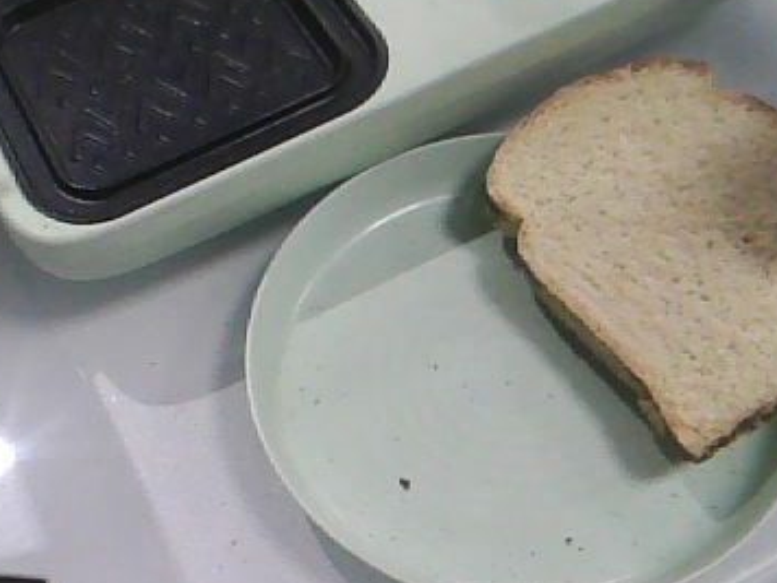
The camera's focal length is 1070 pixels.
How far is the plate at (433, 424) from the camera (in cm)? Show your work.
Real size ≈ 18.0 cm
Opposite edges: (293, 233), (695, 573)
Size in pixels = √((695 - 293)² + (573 - 233)²) = 527 px
Distance from the camera = focal length × real size / size in pixels = 1070 × 18.0 / 527 = 36.5 cm
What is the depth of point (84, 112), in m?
0.388
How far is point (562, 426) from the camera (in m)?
0.376
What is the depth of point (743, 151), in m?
0.389
